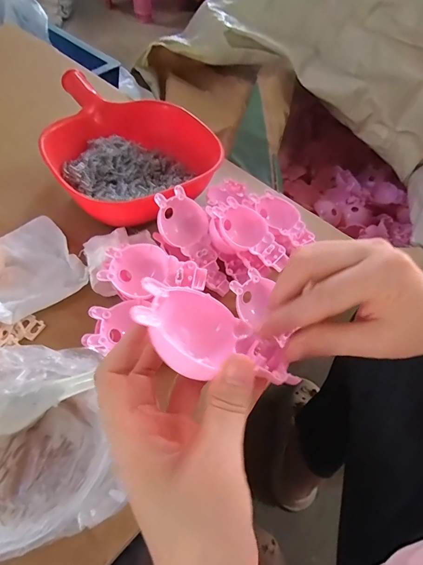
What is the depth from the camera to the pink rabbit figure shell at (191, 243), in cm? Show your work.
Edge pixels: (156, 194), (224, 295)
Actual size across the view ≈ 13.9 cm
Size in the image = √((224 − 156)² + (295 − 194)²) = 122 px
Focal length ≈ 350 px
Distance from the camera = focal length × actual size / size in the image = 350 × 13.9 / 122 = 39.9 cm
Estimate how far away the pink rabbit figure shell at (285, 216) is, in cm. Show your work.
Edge pixels: (264, 193), (303, 245)
Actual size across the view ≈ 8.3 cm
Size in the image = √((303 − 264)² + (245 − 193)²) = 65 px
Distance from the camera = focal length × actual size / size in the image = 350 × 8.3 / 65 = 44.7 cm
